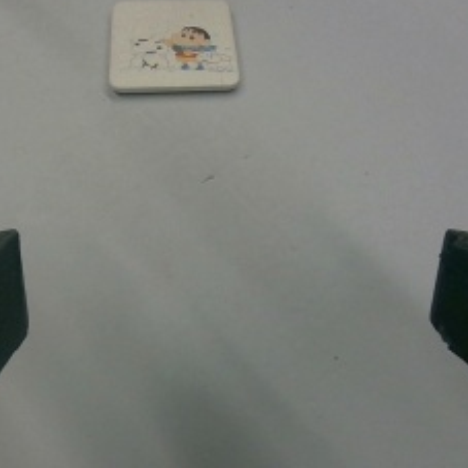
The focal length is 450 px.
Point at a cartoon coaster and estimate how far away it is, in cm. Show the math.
Location: (172, 40)
Opposite edges: (112, 46), (234, 46)
Apparent size = 234 - 112 = 122 px
Actual size ≈ 5.6 cm
Distance from the camera = focal length * actual size / apparent size = 450 * 5.6 / 122 = 20.7 cm
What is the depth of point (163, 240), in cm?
16.7
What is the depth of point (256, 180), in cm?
18.0
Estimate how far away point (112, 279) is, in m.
0.160
